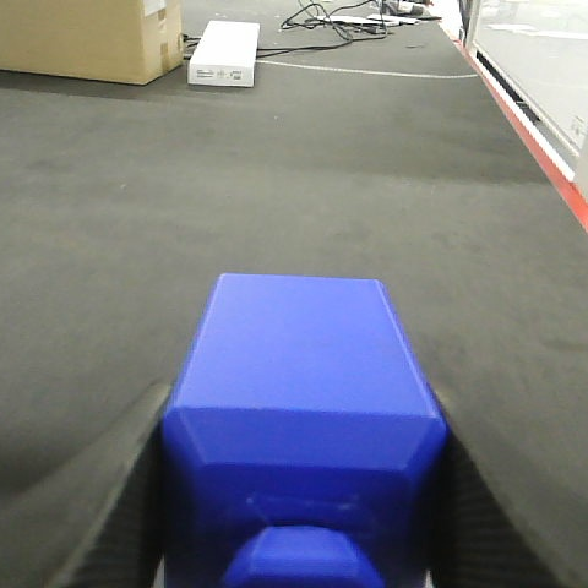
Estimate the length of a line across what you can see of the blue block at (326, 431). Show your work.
Physical size ≈ 4.6 cm
Edge pixels: (163, 431), (446, 431)
Apparent size = 446 - 163 = 283 px
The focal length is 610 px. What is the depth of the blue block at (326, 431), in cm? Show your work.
Depth = focal length · physical size / apparent size = 610 · 4.6 / 283 = 9.9 cm
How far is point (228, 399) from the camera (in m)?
0.100
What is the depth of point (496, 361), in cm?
53.2
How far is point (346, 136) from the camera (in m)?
1.074
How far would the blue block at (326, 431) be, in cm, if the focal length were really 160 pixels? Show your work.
Depth = focal length · physical size / apparent size = 160 · 4.6 / 283 = 2.6 cm
